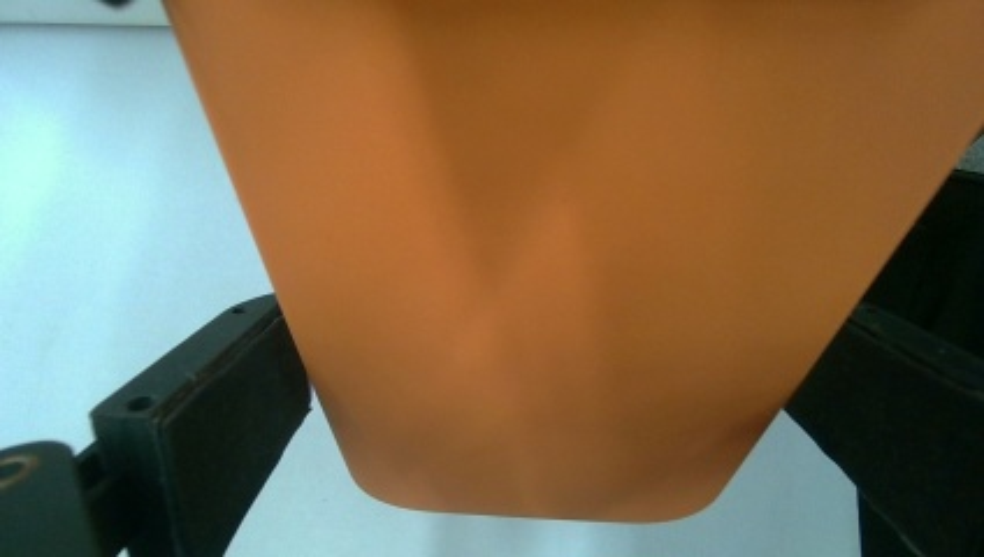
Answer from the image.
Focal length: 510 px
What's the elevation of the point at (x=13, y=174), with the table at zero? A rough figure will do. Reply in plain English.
Relative to the table, the height of the point at (x=13, y=174) is 0 centimeters.
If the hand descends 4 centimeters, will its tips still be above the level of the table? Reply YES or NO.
YES
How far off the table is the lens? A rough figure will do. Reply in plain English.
The lens's height over the table is 17 centimeters.
